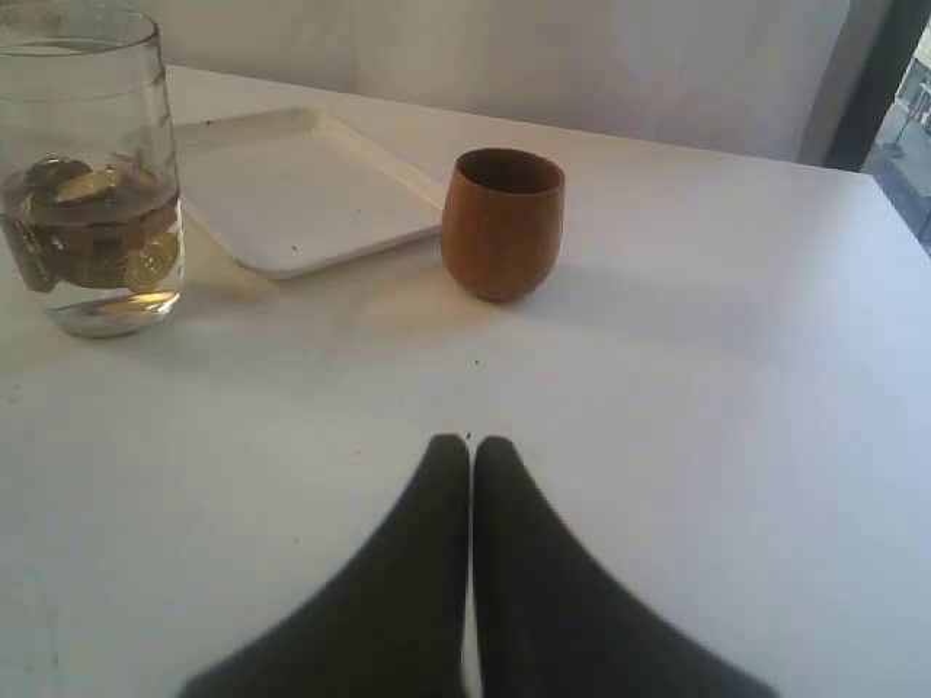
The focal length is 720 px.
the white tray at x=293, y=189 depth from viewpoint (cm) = 53.8
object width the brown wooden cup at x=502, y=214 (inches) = 2.8
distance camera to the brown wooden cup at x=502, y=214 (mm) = 398
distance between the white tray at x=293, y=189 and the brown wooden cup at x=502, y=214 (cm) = 20.9
